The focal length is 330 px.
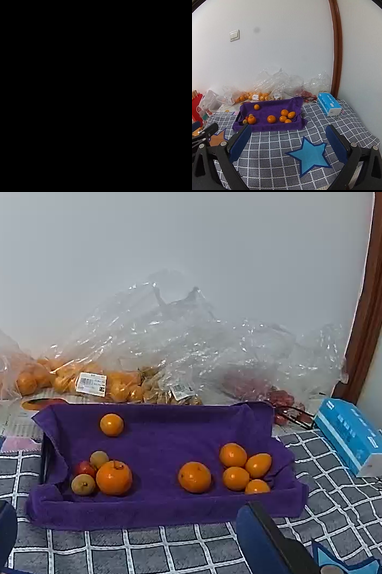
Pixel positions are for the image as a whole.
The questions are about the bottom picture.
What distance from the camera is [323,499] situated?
43.1 centimetres

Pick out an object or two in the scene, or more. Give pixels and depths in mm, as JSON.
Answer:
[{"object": "purple towel", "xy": [165, 501], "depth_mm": 343}, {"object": "lone orange", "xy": [111, 424], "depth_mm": 473}, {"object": "big orange", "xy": [114, 477], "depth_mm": 363}]

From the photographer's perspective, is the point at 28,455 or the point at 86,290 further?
the point at 86,290

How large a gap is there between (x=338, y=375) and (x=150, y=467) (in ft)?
1.57

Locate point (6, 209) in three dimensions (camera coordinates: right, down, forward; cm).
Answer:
(-31.6, -33.1, 48.2)

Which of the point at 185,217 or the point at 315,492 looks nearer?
the point at 315,492

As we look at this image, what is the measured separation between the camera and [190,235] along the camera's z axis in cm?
60.1

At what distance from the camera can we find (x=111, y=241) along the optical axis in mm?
567

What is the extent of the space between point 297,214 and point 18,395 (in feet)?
2.15

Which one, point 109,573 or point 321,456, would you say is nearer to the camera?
point 109,573

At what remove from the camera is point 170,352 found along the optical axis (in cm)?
60.8

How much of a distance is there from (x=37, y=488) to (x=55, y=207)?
487 mm

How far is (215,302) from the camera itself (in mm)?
675

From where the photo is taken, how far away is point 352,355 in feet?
2.61

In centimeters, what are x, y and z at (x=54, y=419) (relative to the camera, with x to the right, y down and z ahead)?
(-19.1, 5.0, 43.7)

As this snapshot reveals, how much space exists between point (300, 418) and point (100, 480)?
16.91 inches

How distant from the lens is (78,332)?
57.0 centimetres

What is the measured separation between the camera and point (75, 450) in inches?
17.10
